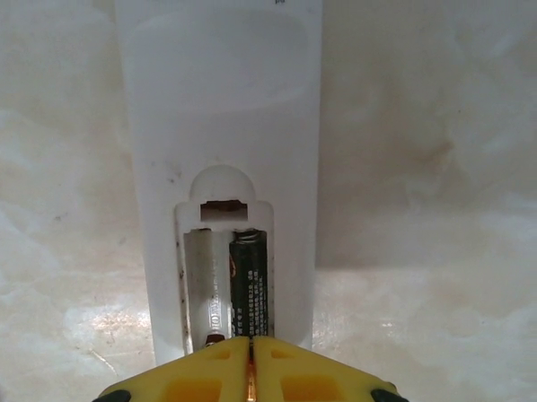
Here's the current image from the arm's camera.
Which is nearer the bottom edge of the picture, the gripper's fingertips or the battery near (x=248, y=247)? The gripper's fingertips.
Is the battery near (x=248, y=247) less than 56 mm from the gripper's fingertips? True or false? True.
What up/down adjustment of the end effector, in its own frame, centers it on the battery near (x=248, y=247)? Up by 26 mm.
